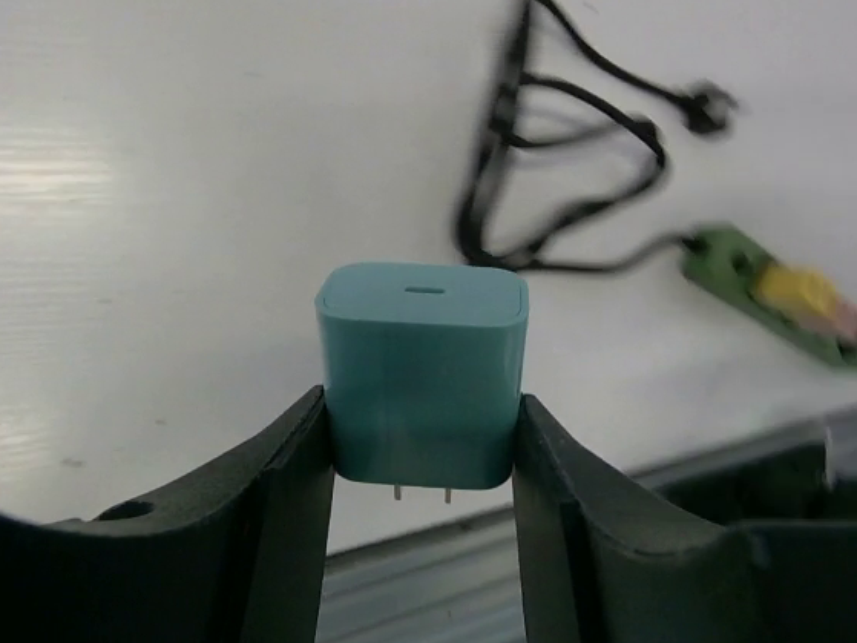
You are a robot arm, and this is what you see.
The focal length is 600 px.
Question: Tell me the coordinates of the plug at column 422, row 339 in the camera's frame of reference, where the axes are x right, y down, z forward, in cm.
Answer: (-0.6, 0.1, 11.6)

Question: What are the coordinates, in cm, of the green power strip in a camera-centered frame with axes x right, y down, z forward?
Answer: (20.9, -5.4, 46.3)

